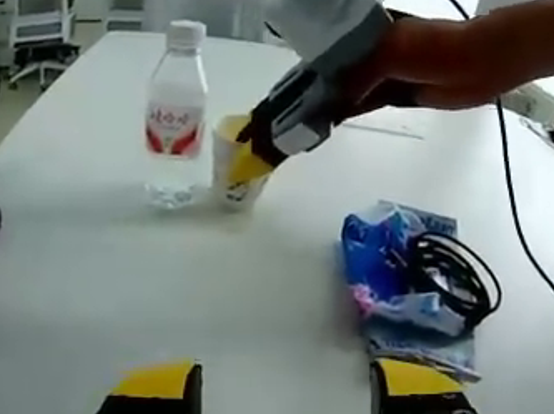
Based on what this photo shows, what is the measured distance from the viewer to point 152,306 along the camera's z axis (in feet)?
0.80

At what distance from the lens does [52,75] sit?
229.5cm

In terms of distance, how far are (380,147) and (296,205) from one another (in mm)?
264

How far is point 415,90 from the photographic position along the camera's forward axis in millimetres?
224

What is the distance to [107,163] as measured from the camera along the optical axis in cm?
37.0

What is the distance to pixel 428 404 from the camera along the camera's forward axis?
7.7cm

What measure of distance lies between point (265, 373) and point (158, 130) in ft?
0.68

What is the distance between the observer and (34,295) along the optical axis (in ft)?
0.72

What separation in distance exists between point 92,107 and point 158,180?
0.27m

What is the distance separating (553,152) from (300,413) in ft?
4.63

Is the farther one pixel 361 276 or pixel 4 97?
pixel 4 97

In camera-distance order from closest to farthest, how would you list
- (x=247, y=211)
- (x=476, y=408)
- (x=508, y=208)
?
(x=476, y=408)
(x=247, y=211)
(x=508, y=208)

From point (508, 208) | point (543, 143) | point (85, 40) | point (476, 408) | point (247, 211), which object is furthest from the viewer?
point (85, 40)

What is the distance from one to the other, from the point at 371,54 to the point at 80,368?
27.8cm

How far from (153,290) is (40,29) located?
2.78m

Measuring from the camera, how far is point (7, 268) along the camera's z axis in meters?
0.23

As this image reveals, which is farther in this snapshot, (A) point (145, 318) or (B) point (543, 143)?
(B) point (543, 143)

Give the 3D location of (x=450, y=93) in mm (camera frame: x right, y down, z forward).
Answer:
(113, -75, 202)

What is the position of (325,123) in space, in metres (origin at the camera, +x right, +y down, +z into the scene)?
(0.034, -0.059, 0.244)

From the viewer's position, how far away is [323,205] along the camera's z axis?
0.40 meters

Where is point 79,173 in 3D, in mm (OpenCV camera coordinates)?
(-220, -37, 345)

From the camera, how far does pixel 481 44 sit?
6.38 inches

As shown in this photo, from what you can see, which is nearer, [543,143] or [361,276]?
[361,276]
